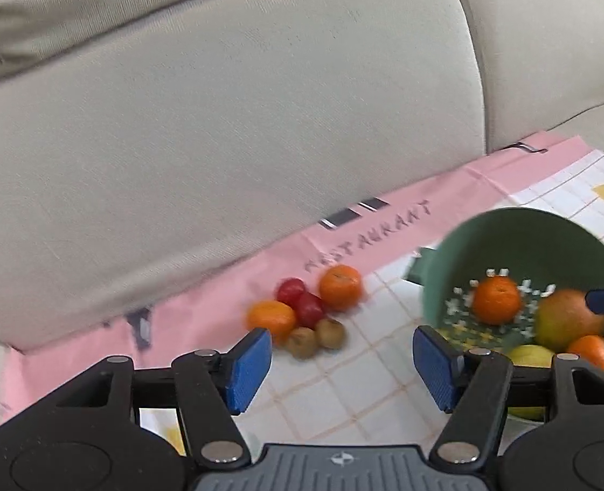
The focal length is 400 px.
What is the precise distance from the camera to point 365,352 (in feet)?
1.147

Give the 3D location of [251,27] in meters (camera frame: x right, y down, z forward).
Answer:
(-0.060, -0.237, 0.396)

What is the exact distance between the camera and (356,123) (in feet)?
1.528

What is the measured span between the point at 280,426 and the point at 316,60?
378 mm

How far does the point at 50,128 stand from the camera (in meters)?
0.356

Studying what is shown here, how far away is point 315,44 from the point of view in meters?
0.419

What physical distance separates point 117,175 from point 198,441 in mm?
388

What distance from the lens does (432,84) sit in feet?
1.586

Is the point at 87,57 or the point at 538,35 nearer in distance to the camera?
the point at 87,57

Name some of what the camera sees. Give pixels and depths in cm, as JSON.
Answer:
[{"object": "cloth", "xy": [377, 386], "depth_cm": 32.6}, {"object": "backrest", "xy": [231, 94], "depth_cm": 40.7}, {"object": "mango", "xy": [568, 319], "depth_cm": 27.5}, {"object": "green colander bowl", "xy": [549, 240], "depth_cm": 32.7}]

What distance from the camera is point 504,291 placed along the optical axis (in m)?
0.322

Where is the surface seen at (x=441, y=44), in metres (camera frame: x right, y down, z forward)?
(0.181, -0.270, 0.470)

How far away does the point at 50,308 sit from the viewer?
1.367 feet

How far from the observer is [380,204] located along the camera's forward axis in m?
0.490

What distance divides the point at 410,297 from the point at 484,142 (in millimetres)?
324

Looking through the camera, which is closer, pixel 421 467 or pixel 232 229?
pixel 421 467

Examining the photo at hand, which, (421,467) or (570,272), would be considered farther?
(570,272)

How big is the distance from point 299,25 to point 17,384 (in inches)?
21.40
